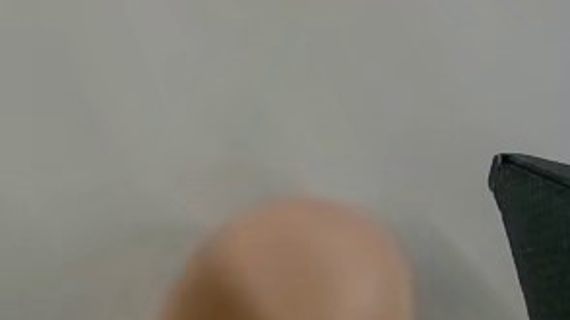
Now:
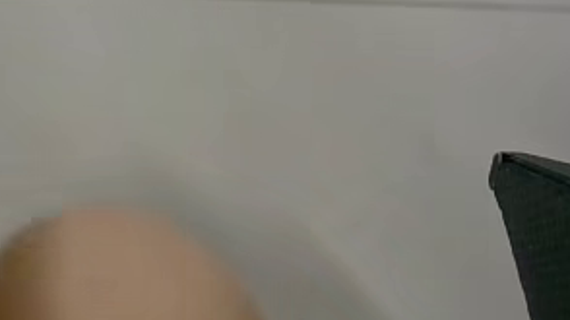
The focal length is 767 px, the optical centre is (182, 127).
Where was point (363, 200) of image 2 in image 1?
out of view
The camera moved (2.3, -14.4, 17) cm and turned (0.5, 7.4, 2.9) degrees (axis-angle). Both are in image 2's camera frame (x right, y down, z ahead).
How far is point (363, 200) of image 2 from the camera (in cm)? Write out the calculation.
Same point in image 1: out of view, so can't triangulate
Depth ≈ 14.7 cm
